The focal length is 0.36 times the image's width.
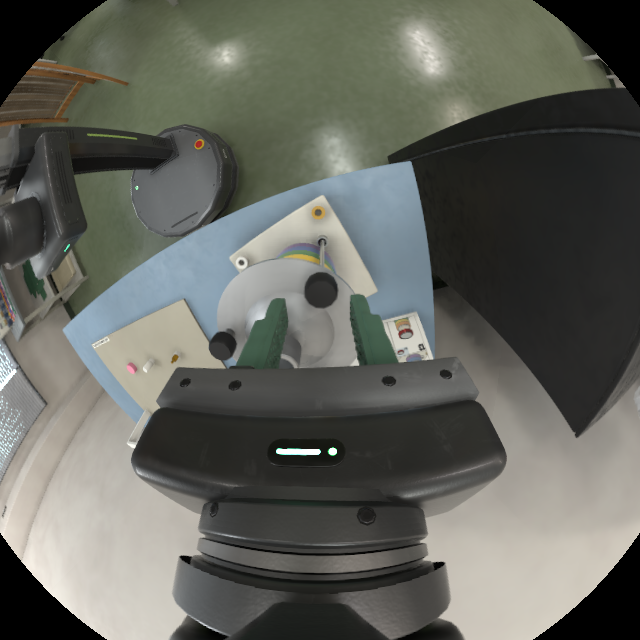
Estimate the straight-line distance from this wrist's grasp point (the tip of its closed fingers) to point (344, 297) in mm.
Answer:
60

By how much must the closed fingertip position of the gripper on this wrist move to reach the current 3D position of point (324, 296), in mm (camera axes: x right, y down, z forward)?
(5, -10, 18)

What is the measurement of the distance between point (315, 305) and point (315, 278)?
2.2 cm

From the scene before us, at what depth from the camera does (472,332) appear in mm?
833

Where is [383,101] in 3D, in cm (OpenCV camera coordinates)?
(31.6, -108.6, 75.5)

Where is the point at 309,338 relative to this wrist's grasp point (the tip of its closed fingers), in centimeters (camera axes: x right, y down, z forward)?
(-0.9, 2.6, 5.6)

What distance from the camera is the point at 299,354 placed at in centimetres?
20.4

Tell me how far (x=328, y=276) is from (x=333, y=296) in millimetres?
17

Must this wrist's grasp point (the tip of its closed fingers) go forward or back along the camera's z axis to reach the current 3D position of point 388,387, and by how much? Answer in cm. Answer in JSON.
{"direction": "back", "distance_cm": 9.6}

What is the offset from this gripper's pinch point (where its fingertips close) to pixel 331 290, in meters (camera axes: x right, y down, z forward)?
(0.010, -0.015, 0.016)

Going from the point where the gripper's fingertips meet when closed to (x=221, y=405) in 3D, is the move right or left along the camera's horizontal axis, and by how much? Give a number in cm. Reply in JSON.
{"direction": "left", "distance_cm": 2.9}

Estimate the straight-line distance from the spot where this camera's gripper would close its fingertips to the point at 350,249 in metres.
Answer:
0.246

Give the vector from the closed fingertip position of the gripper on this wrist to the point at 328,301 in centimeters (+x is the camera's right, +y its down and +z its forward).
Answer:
(0.8, -0.7, 2.1)

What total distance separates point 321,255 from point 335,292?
0.109 m

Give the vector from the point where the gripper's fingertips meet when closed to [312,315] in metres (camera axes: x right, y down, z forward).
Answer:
(-0.006, 0.004, 0.055)

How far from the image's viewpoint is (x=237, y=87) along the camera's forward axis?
70.2 cm

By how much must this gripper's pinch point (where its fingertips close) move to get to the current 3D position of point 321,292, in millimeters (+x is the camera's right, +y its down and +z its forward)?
(2, -13, 17)

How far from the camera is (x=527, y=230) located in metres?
0.277

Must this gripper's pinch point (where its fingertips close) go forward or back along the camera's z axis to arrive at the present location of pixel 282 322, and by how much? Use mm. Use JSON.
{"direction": "back", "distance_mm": 20}

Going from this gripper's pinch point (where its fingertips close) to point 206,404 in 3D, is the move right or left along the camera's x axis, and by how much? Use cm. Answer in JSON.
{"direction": "left", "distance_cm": 3.5}
